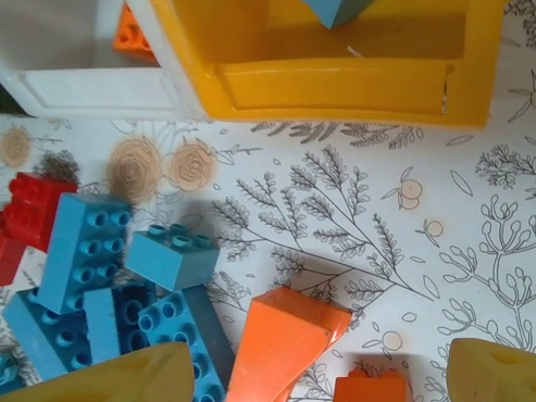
Question: If this image were projected onto a see-through screen, is the long orange lego located at (129, 40) on the left or right for viewers behind the screen?
Answer: right

Question: A gripper heading camera-left to come level with the long orange lego located at (129, 40) halts here. Which error is this, stopped short or overshot?
Answer: stopped short

Question: If one sentence says the orange-yellow bin located at (414, 60) is not left of centre and another says the orange-yellow bin located at (414, 60) is not right of centre, which sentence is wrong, the first or the second?
Answer: the second

Question: If the orange-yellow bin located at (414, 60) swapped spots with whatever lies at the centre of the frame, would the centre item head right or left?
Answer: right

